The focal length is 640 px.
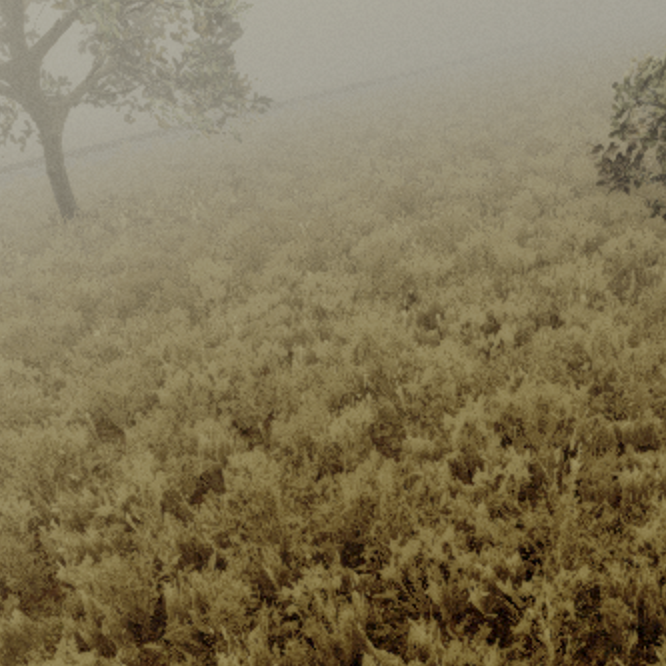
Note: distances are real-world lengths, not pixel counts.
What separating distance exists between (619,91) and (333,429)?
750 centimetres

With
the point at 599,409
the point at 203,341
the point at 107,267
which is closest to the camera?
the point at 599,409

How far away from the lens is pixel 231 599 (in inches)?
141

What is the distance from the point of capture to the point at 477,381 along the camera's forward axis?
207 inches

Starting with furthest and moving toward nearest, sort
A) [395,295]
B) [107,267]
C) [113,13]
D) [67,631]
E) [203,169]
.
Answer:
[203,169], [113,13], [107,267], [395,295], [67,631]

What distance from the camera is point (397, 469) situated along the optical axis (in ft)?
15.8

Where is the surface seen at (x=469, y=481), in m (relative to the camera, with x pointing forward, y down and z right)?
(4.70, 1.14, 1.04)

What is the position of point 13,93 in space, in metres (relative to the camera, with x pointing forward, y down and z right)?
(15.36, -5.20, -7.08)

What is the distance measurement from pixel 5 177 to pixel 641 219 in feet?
87.0

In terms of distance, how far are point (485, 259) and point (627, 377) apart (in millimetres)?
3675

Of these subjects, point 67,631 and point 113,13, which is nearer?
point 67,631

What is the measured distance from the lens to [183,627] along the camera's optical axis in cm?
351

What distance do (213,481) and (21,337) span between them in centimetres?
471

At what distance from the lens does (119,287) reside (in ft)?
31.8

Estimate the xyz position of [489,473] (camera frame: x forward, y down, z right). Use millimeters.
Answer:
(4464, 1020, 1126)

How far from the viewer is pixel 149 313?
9.00 meters

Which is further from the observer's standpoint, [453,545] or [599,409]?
[599,409]

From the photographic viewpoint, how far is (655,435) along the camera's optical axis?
4.68 m

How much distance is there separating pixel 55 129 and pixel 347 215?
7644mm

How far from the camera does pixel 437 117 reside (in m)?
23.1

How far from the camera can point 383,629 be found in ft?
11.7

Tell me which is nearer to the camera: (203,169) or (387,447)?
(387,447)

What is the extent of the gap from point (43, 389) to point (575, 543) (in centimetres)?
616
